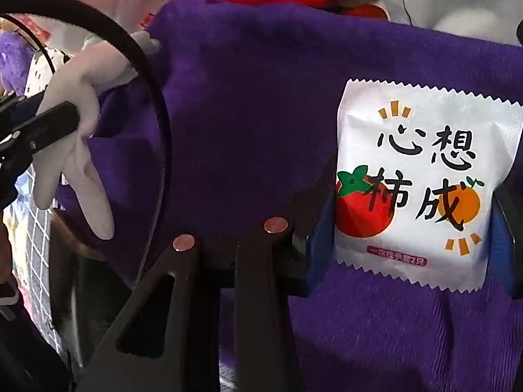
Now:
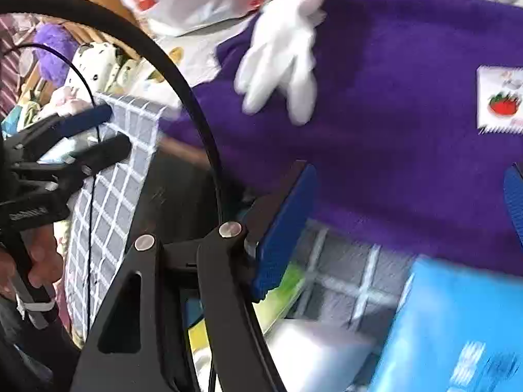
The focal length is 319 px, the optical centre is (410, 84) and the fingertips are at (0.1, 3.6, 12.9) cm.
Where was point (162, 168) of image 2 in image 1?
[55, 250]
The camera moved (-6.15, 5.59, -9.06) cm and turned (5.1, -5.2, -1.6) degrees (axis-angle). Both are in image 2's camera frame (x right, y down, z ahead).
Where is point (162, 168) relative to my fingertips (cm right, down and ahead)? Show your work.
Match in image 1: (55, 250)
Lens distortion: too large to triangulate
Depth by eye: about 19.7 cm
Right of the camera: about -20.6 cm
Down from the camera: about 6.9 cm
Offset = (right, down, depth) - fingertips = (-20.6, 6.9, 19.7) - (0.1, 3.6, 12.9) = (-20.7, 3.3, 6.8) cm
Between the fingers? no
